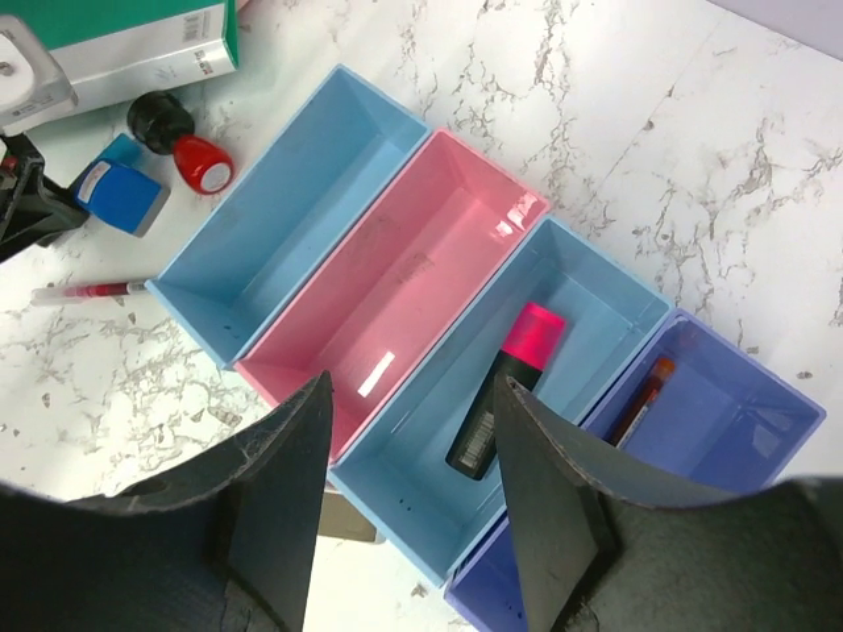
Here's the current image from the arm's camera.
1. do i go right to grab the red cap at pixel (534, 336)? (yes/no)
yes
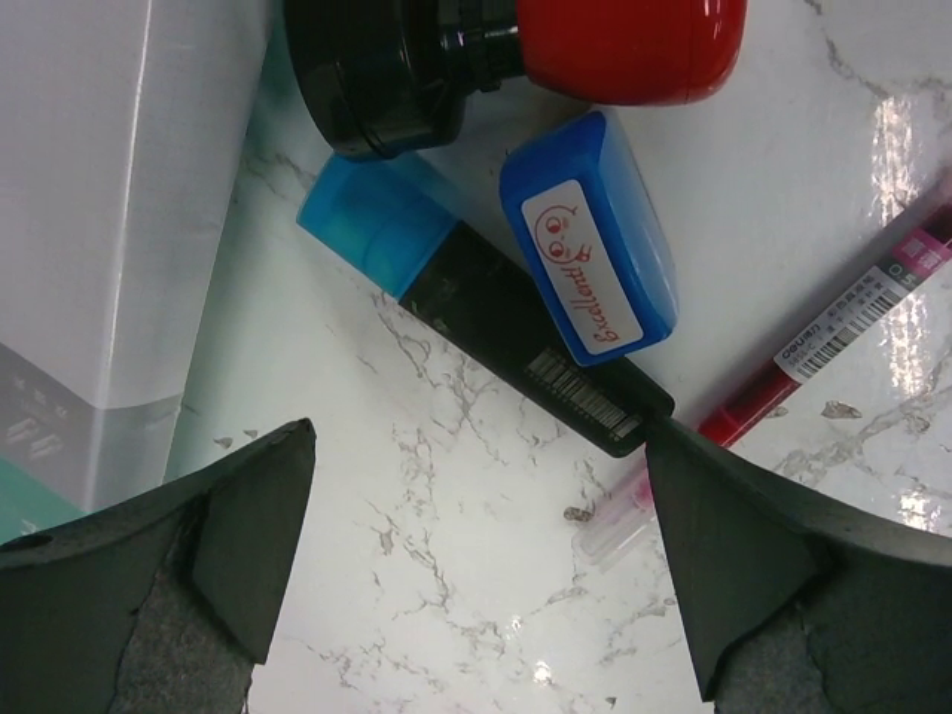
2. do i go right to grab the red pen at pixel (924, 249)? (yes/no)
yes
